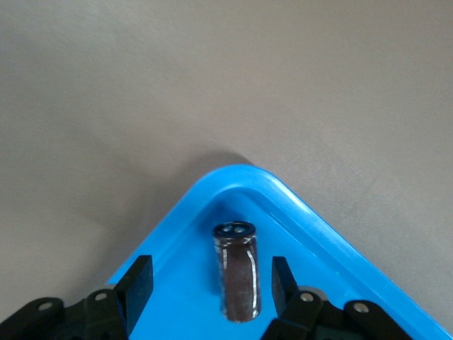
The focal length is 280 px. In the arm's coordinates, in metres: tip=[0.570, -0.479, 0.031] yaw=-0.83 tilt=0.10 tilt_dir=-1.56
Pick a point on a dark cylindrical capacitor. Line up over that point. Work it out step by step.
Dark cylindrical capacitor: at (237, 276)
Where the gripper would land: (210, 251)
Gap right in the image: about 0.016 m
Gap up in the image: about -0.003 m
Image right, in the arm's axes = (cos(yaw), sin(yaw)) = (cos(-0.83), sin(-0.83)) = (0.675, -0.738)
Image up, in the arm's axes = (-sin(yaw), cos(yaw)) = (0.738, 0.675)
Move = gap right * image right + gap up * image up = 0.016 * (0.675, -0.738) + (-0.003) * (0.738, 0.675) = (0.009, -0.014) m
Target = tip + move = (0.570, -0.479) + (0.009, -0.014) = (0.579, -0.493) m
Length of the move = sqrt(0.009^2 + (-0.014)^2) = 0.017 m
Lined up before moving (within 0.02 m)? 0.017 < 0.02, so yes
